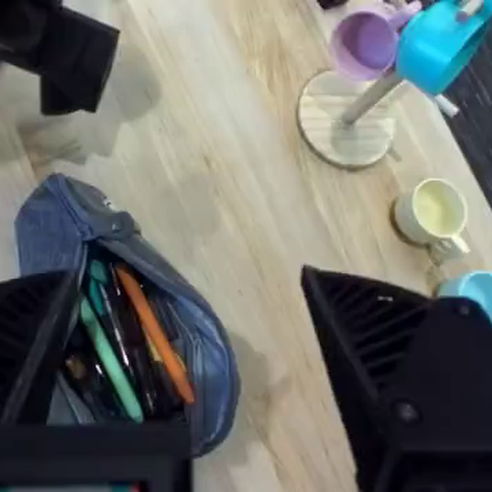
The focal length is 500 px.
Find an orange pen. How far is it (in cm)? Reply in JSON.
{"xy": [152, 327], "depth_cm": 36.4}
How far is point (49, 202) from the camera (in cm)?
35.7
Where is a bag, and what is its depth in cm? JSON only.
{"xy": [70, 220], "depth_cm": 33.7}
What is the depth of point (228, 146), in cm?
45.8
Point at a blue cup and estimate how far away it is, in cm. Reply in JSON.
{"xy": [476, 286], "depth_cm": 44.5}
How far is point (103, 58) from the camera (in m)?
0.319
